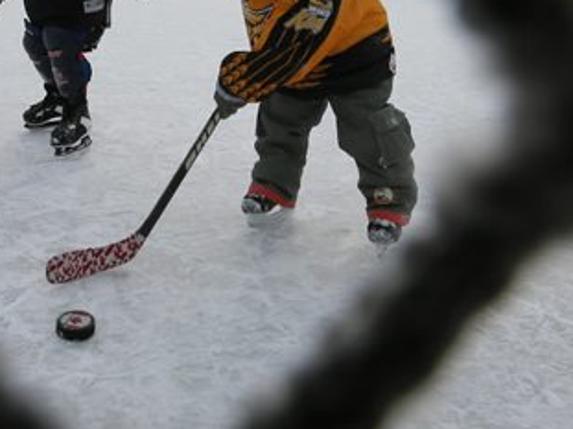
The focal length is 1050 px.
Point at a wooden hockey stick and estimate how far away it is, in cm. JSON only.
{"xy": [133, 242], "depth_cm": 255.2}
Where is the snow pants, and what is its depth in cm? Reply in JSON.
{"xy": [354, 139], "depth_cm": 275.9}
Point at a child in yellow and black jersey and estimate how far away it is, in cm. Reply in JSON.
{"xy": [308, 45], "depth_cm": 259.8}
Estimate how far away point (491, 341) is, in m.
2.242
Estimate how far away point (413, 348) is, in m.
2.194
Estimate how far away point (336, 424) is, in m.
1.964
